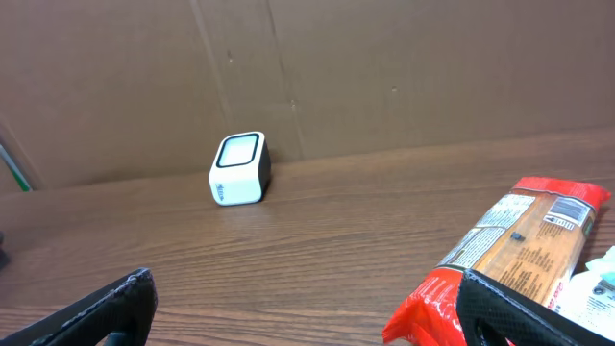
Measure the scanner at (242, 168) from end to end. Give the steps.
True size ~ 10.7 cm
Endpoints: (209, 171), (270, 166)
Apparent size = sqrt((270 - 209)**2 + (171 - 166)**2) = 61 px
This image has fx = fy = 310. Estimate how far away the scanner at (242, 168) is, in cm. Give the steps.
Distance from the camera = focal length * true size / apparent size = 310 * 10.7 / 61 = 54.4 cm
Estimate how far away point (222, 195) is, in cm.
53.5
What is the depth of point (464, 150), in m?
0.553
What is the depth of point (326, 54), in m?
0.557
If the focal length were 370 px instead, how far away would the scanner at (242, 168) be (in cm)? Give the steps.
Distance from the camera = focal length * true size / apparent size = 370 * 10.7 / 61 = 64.9 cm
